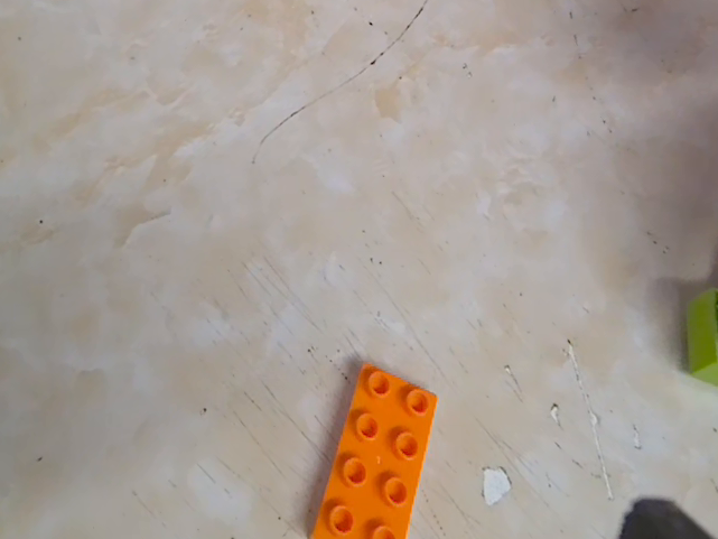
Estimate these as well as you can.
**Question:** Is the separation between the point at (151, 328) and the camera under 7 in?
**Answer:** No.

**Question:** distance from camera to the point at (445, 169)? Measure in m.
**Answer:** 0.370 m.

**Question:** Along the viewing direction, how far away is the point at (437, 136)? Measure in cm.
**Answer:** 37.6 cm.

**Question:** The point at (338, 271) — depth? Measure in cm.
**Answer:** 33.6 cm.

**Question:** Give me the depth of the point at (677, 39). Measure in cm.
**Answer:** 44.4 cm.

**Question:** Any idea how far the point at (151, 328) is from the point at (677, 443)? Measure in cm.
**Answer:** 22.0 cm.

